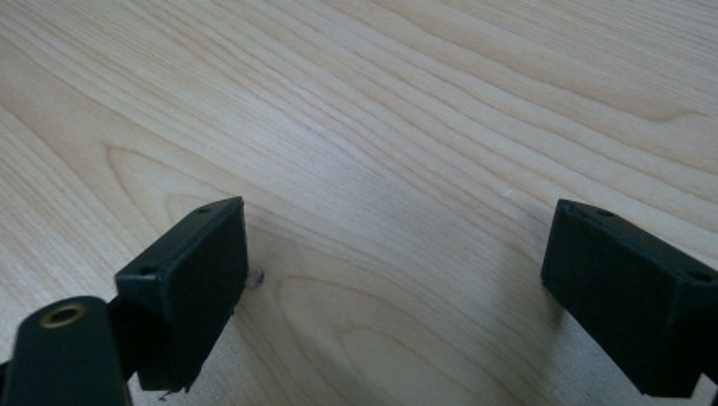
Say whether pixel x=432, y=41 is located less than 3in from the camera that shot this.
No
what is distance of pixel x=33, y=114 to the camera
12.8cm
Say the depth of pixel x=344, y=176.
11.5cm
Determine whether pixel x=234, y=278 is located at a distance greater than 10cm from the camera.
No
